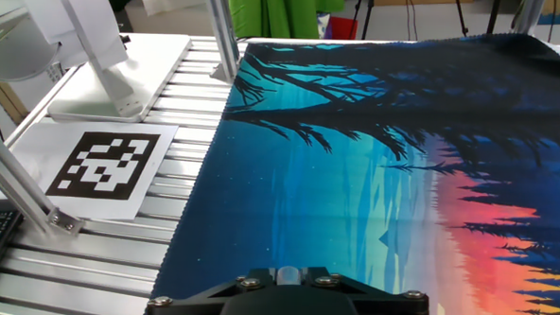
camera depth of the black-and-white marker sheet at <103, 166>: 0.75 meters.
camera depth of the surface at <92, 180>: 0.73 meters.
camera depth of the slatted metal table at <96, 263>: 0.61 meters.
